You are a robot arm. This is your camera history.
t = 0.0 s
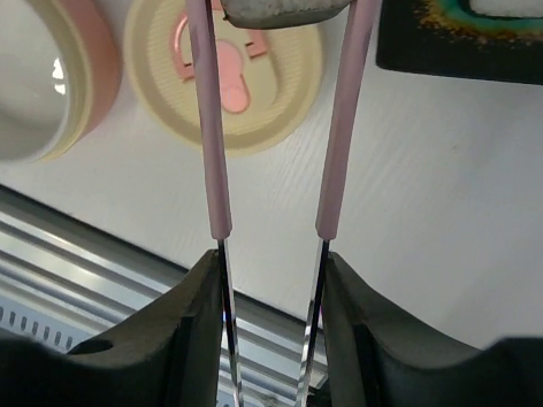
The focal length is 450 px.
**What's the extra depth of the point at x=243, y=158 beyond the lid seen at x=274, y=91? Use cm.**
about 4.2 centimeters

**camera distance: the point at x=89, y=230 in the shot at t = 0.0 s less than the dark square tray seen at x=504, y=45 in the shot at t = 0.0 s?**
no

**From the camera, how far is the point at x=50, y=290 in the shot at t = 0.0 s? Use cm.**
about 38.3 centimeters

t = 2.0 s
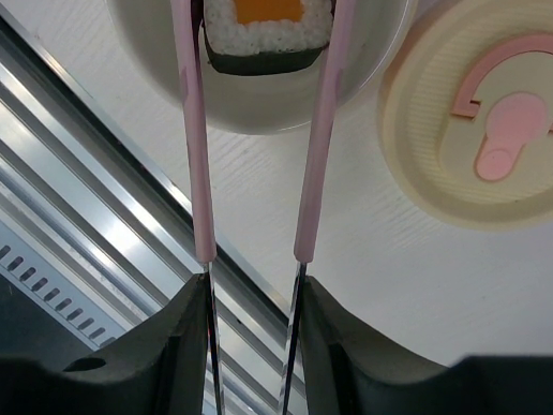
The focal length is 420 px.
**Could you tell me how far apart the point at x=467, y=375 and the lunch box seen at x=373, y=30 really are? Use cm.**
about 16.4 centimeters

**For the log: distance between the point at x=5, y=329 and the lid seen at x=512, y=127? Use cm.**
about 36.8 centimeters

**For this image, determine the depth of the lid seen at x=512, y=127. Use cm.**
about 19.4 centimeters

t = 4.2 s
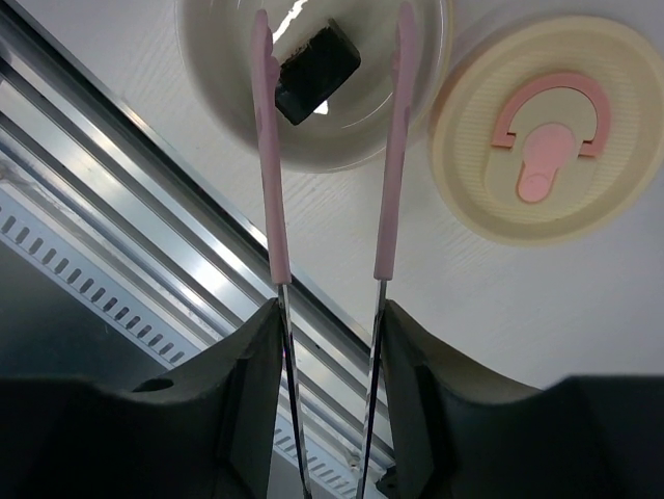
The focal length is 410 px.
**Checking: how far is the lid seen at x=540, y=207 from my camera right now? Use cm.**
about 22.2 centimeters

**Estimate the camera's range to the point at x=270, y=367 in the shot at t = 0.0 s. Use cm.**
about 38.7 centimeters

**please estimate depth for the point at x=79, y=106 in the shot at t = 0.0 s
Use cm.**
about 24.6 centimeters

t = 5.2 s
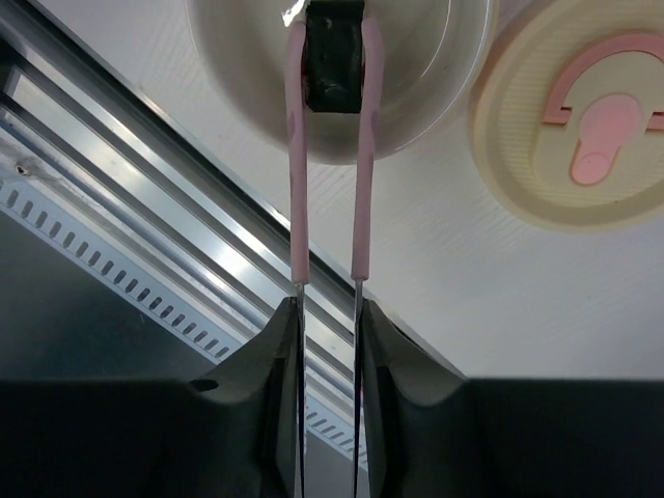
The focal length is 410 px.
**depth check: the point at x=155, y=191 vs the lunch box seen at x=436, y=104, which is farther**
the point at x=155, y=191

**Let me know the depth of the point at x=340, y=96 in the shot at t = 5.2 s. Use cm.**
about 14.3 centimeters

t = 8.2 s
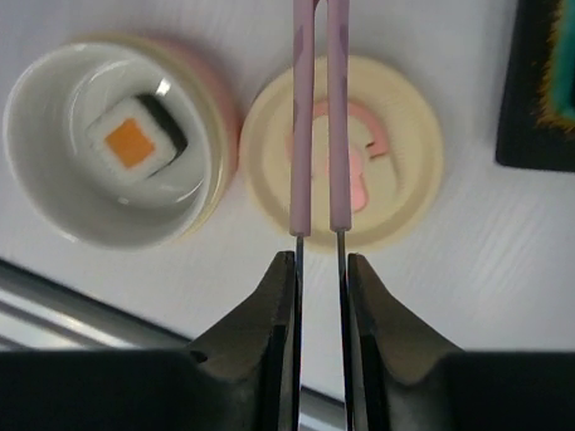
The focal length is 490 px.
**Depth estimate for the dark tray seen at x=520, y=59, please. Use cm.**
about 23.9 centimeters

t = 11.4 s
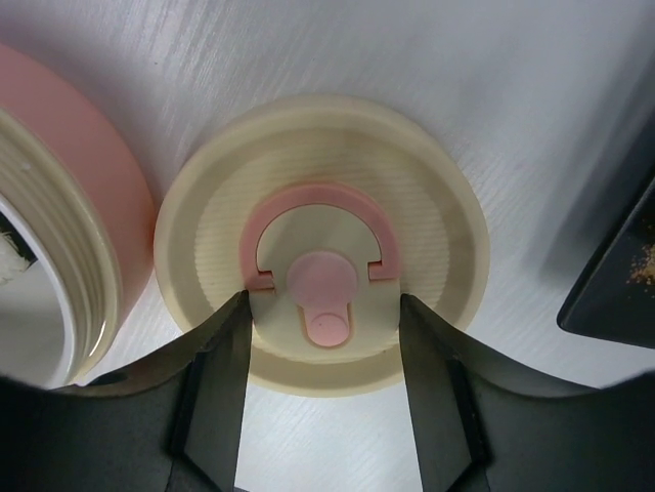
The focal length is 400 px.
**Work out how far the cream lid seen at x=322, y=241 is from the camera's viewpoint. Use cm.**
about 13.2 centimeters

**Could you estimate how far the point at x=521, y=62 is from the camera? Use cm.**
about 12.1 centimeters

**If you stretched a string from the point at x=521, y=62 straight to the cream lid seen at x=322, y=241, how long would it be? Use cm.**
about 8.2 centimeters

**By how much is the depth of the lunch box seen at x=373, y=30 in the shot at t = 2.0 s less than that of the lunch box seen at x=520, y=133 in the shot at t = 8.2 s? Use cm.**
7.7 centimeters

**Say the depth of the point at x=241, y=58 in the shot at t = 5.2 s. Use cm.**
about 17.0 centimeters

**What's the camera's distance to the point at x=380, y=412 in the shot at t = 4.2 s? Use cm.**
about 33.4 centimeters

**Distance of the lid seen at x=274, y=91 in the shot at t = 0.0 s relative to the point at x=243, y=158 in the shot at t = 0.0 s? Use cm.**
about 5.8 centimeters

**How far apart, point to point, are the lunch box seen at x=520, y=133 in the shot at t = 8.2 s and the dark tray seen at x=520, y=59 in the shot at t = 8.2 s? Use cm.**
about 3.8 centimeters

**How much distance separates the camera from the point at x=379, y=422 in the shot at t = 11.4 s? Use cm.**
about 20.6 centimeters

